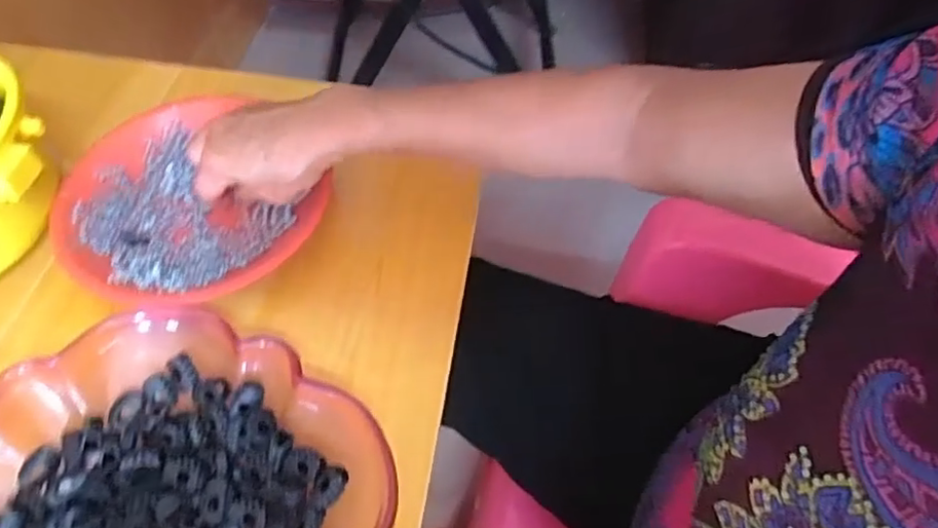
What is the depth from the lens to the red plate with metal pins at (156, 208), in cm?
46.4
